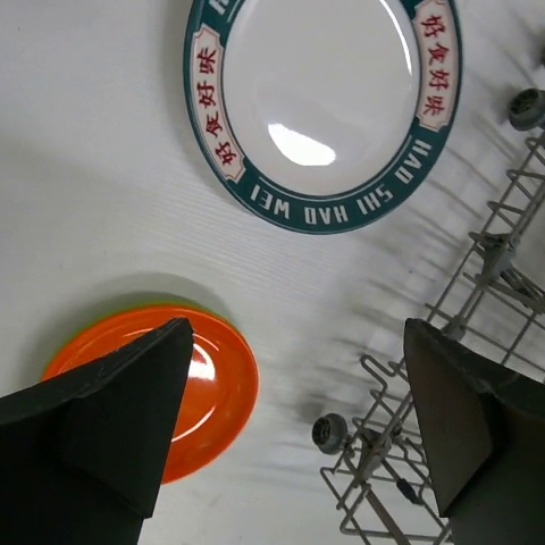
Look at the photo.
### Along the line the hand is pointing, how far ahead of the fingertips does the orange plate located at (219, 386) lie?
Approximately 7.1 centimeters.

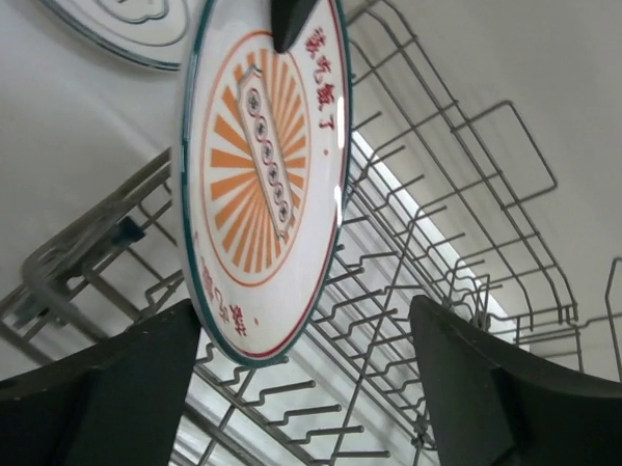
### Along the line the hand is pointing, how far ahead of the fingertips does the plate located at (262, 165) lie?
Approximately 7.6 centimeters.

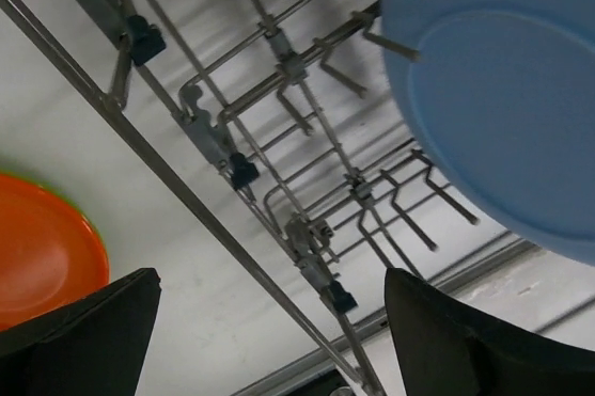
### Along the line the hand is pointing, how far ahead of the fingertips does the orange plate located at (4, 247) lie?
Approximately 8.6 centimeters.

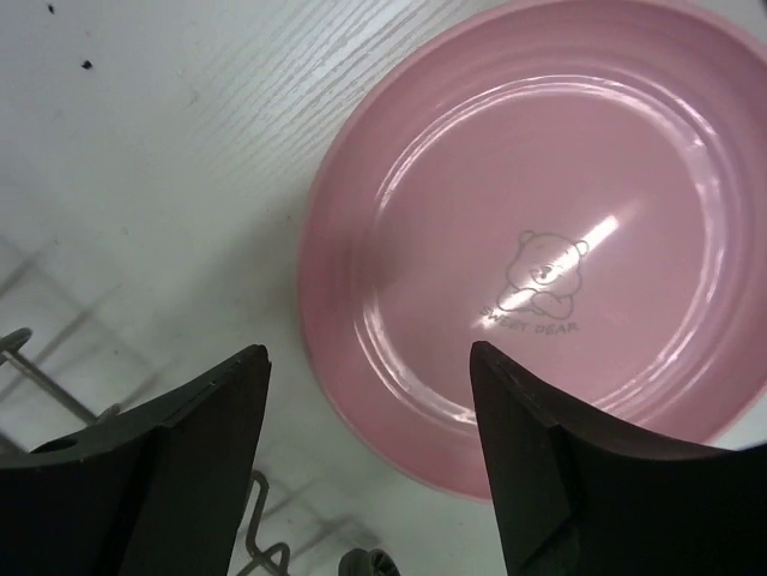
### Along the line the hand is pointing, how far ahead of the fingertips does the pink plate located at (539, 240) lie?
Approximately 5.6 centimeters.

